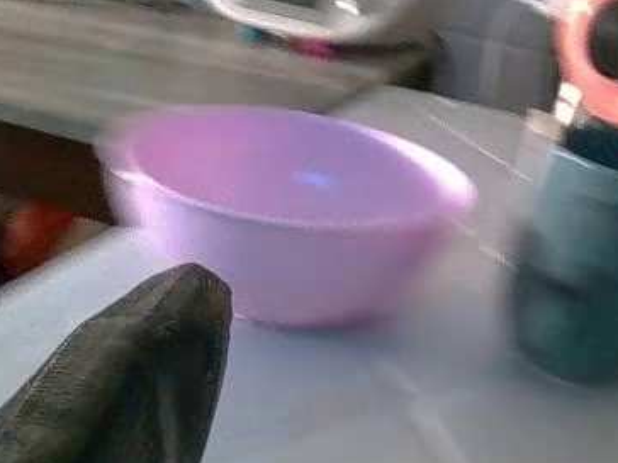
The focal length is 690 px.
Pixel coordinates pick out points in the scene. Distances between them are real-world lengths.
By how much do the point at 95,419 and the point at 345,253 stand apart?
0.155 metres

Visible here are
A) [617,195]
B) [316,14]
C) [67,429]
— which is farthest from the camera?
[316,14]

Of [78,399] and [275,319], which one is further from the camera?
[275,319]

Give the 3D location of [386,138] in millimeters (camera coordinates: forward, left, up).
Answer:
(326, -37, 44)

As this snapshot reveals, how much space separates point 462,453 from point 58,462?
166 millimetres

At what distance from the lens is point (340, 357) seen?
0.797ft

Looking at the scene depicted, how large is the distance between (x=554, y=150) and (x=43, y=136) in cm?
39.6

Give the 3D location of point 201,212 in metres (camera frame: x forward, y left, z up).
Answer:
(0.214, 0.032, 0.005)

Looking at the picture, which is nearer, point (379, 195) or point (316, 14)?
point (379, 195)

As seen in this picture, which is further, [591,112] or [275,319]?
[591,112]

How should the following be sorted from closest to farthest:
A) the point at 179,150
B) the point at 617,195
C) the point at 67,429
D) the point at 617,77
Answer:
the point at 67,429, the point at 617,195, the point at 179,150, the point at 617,77

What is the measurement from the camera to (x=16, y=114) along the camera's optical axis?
20.30 inches

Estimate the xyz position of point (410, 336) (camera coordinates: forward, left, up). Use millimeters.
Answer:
(264, -40, -41)

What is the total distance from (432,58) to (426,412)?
0.863 metres

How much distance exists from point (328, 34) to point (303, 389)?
63.4cm

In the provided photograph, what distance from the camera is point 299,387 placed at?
0.224 metres

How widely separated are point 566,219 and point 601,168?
0.022 meters

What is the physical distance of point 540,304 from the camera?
24.4 centimetres

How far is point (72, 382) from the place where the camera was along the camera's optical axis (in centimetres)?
6.8

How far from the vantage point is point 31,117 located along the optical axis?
0.512 m

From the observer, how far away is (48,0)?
2.824ft

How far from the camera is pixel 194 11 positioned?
0.942 metres

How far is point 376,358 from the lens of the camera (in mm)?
246
